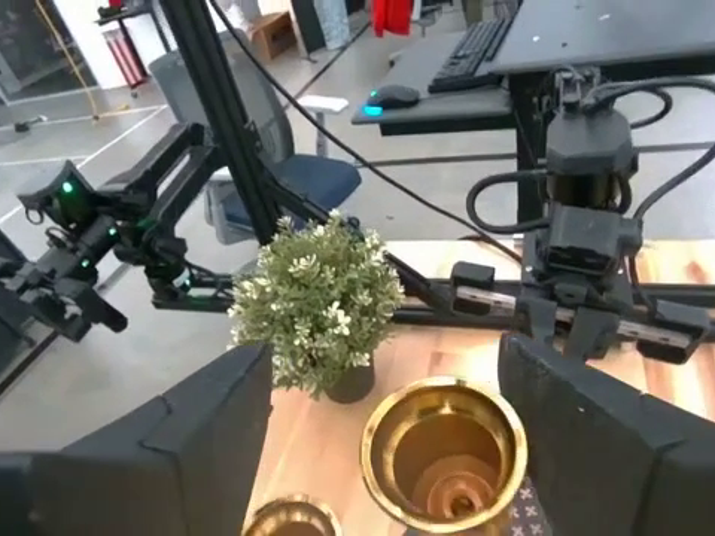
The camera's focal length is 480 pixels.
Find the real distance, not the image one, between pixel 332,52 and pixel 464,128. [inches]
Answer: Approx. 167.1 inches.
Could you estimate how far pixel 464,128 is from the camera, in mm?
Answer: Approx. 1050 millimeters.
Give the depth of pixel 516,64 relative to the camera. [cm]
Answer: Approx. 91.7 centimeters.
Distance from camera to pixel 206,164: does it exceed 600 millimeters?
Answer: Yes.
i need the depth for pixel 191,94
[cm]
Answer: Approx. 173.5 centimeters.
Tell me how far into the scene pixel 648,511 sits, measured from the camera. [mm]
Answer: Approx. 64 millimeters.
